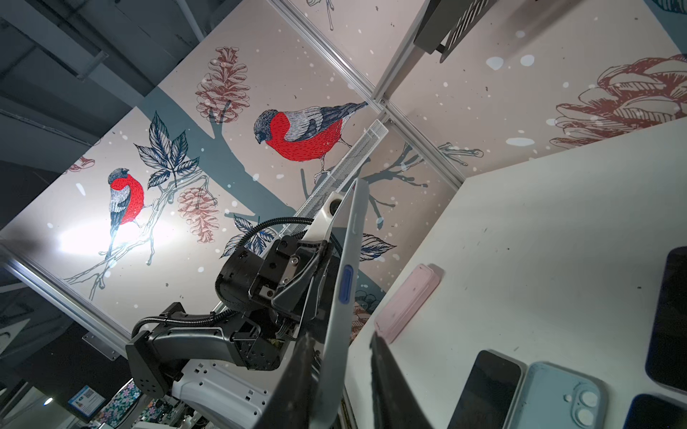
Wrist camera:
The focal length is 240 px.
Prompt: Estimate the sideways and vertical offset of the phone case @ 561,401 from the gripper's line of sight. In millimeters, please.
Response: right: 246, down: 211

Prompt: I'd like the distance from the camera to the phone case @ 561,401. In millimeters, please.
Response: 271

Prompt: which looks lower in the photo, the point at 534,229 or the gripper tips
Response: the gripper tips

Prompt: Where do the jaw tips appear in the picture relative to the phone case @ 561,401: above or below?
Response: above

